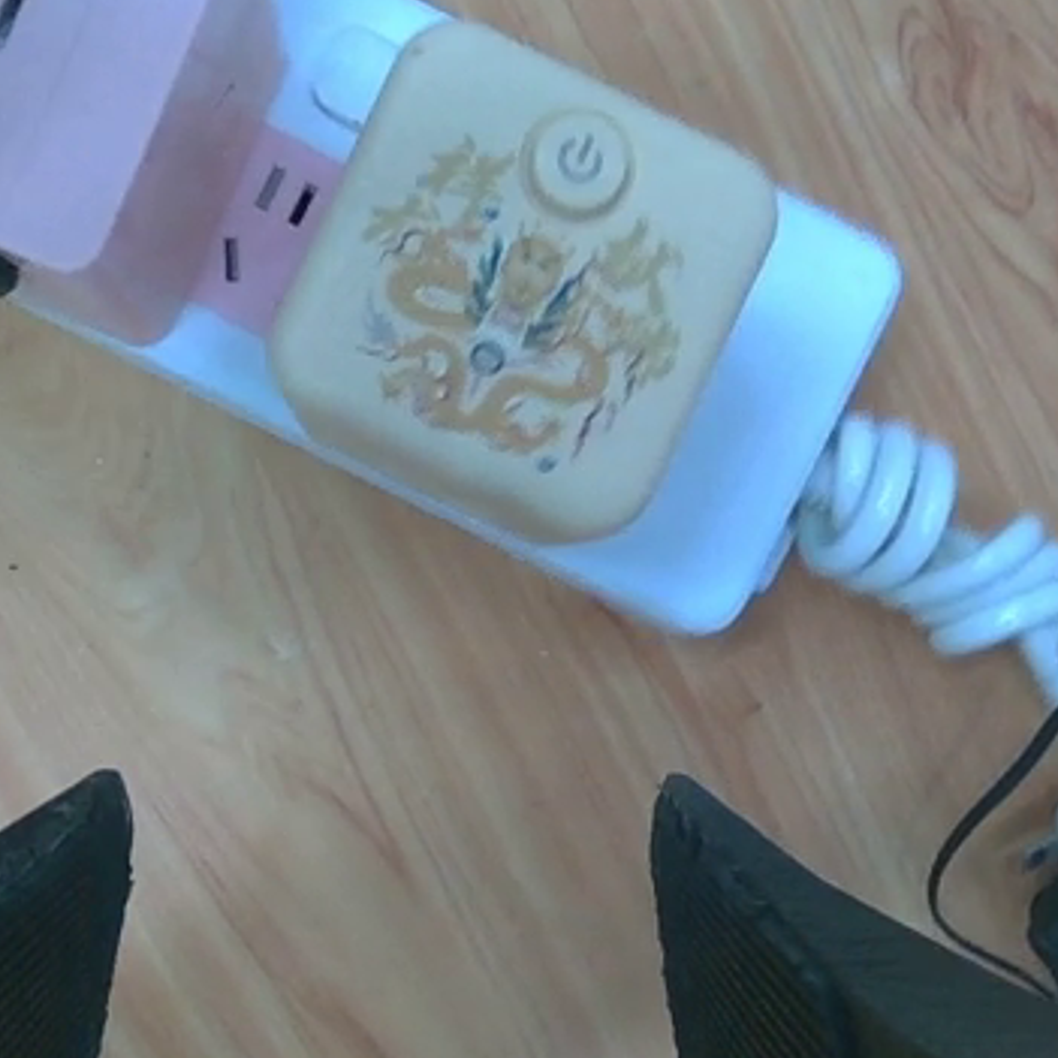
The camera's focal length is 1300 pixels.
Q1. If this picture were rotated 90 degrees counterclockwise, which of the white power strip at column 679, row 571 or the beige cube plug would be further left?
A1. The beige cube plug

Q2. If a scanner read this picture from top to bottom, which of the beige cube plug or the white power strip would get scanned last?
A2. The white power strip

